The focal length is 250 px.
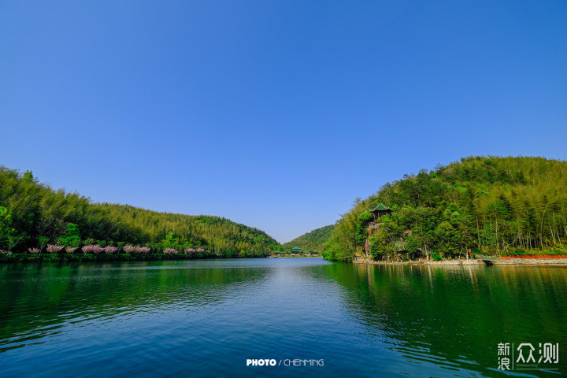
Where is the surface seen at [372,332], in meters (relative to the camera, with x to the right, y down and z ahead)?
(3.62, 5.87, 10.16)

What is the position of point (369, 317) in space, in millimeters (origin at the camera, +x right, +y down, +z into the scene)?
(4282, 6393, 12359)

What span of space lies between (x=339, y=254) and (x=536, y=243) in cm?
3999

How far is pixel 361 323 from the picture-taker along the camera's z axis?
37.7 feet

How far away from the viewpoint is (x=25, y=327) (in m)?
10.2

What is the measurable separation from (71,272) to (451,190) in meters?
76.3

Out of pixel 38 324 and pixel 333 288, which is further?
pixel 333 288

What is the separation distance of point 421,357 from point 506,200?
54532 millimetres

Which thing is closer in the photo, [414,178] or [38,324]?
[38,324]

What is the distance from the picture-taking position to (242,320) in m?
12.1

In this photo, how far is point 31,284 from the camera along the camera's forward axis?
67.0 ft

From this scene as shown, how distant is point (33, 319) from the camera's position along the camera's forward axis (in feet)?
37.6

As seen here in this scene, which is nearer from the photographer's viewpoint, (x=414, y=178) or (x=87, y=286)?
(x=87, y=286)

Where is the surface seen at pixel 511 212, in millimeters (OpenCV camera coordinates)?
(42560, 4337, 46469)

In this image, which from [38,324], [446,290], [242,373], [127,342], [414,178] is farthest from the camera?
[414,178]

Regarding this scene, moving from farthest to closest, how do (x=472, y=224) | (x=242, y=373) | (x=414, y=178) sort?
(x=414, y=178) > (x=472, y=224) > (x=242, y=373)

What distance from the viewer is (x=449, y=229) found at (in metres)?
44.9

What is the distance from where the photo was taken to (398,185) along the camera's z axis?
7306 cm

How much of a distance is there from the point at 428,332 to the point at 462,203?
185 ft

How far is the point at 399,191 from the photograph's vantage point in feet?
219

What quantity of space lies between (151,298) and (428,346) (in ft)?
54.8

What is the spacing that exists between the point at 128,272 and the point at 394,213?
163ft

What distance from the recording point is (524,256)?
4044cm
